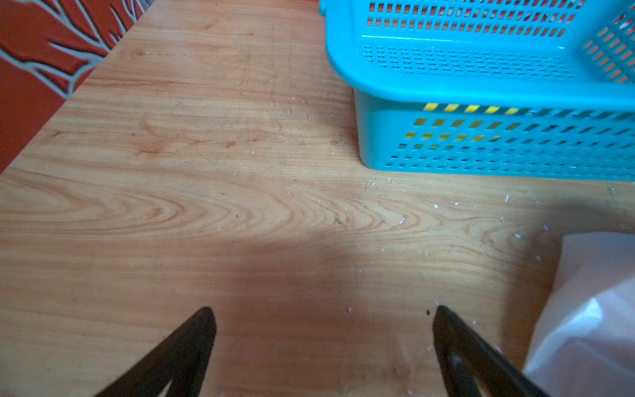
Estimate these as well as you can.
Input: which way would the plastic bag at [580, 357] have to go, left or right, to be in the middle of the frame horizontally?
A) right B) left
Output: B
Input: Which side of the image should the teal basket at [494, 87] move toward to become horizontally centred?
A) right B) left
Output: B
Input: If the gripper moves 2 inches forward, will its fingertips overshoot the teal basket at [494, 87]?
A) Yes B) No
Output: A
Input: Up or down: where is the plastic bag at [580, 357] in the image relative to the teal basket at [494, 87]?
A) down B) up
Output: A
